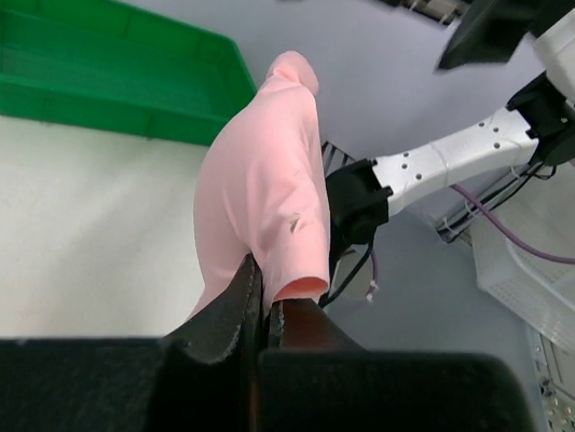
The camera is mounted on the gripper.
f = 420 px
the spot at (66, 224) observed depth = 44.2 centimeters
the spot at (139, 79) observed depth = 65.2 centimeters
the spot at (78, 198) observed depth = 46.8 centimeters
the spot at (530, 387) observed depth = 69.0 centimeters
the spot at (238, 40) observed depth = 76.6 centimeters
